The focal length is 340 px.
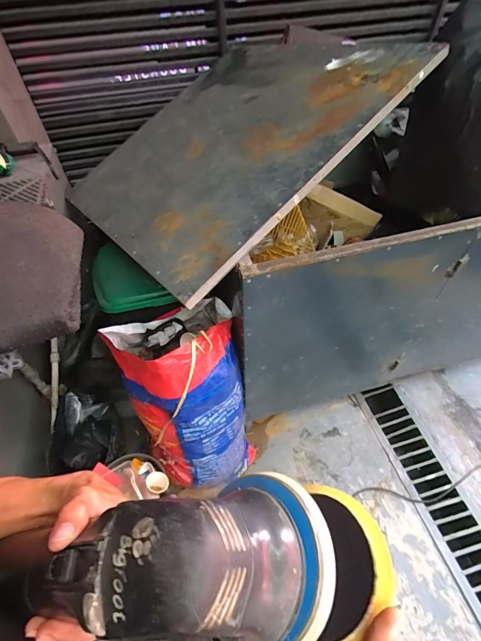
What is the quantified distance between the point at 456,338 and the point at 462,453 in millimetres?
539

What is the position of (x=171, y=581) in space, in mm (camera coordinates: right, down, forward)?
(-37, 140, 182)

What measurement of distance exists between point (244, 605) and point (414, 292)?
3.453 ft

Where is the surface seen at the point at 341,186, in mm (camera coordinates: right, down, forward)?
(497, -663, 1674)

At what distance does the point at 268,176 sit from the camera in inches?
35.45

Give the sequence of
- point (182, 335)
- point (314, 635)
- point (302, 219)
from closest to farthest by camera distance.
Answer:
point (314, 635)
point (182, 335)
point (302, 219)

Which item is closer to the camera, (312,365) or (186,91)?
(312,365)

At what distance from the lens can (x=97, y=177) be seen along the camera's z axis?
53.07 inches

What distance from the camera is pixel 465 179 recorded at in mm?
978

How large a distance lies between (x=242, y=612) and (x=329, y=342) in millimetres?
1001

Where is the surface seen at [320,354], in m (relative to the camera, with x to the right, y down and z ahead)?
(0.282, 0.121, 1.194)

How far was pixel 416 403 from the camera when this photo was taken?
66.35 inches

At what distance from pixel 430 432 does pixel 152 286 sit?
4.658ft

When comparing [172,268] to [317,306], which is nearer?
[172,268]

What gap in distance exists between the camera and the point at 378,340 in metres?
1.247

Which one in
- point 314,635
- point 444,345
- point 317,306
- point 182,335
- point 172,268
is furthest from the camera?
point 444,345

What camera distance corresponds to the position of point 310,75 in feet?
3.507

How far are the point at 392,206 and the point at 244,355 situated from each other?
2.527 ft

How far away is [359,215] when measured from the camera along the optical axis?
1260mm

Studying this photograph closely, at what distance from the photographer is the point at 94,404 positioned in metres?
1.395

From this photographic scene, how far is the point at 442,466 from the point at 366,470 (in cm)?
32.4

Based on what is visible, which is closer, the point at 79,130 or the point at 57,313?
the point at 57,313

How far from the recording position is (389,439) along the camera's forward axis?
162.0 centimetres
